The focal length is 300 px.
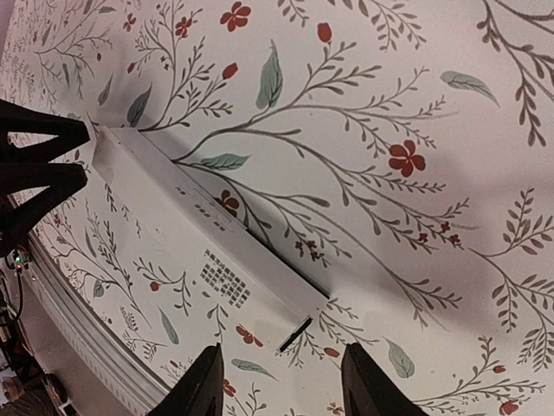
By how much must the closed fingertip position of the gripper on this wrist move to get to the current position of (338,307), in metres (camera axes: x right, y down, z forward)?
(0.027, -0.006, 0.038)

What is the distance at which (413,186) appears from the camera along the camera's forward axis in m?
0.107

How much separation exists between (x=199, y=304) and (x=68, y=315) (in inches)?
10.36

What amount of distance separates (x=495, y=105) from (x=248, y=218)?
4.72 inches

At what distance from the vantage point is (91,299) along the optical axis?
0.248m

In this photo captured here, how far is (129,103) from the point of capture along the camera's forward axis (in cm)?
16.8

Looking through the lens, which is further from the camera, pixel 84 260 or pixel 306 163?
pixel 84 260

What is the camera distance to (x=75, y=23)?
0.627 ft

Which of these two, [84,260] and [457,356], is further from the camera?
[84,260]

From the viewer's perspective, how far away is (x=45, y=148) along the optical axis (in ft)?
0.464

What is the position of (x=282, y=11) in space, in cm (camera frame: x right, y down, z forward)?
(0.2, -8.8, 11.5)

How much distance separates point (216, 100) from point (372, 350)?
0.144 m

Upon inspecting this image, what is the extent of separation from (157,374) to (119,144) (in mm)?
199

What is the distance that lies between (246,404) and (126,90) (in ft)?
0.751

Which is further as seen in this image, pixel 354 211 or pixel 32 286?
pixel 32 286

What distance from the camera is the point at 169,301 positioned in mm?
185

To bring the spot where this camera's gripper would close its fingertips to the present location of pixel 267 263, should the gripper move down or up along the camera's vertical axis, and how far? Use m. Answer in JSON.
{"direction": "up", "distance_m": 0.028}

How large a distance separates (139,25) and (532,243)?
243mm

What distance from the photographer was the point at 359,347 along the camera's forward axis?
0.279 ft

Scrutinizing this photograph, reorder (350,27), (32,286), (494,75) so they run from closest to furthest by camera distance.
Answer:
(494,75), (350,27), (32,286)

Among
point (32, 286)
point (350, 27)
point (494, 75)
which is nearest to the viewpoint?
point (494, 75)

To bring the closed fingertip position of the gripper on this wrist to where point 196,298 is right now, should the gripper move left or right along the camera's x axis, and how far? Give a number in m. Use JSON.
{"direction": "left", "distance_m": 0.052}

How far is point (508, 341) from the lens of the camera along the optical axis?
0.314 feet

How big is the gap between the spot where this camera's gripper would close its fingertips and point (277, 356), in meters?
0.068

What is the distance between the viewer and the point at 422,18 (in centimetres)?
9.1

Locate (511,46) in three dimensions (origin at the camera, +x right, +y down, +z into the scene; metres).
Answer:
(0.089, -0.061, 0.077)

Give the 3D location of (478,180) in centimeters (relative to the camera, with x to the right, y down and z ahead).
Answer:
(7.6, -1.0, 9.5)
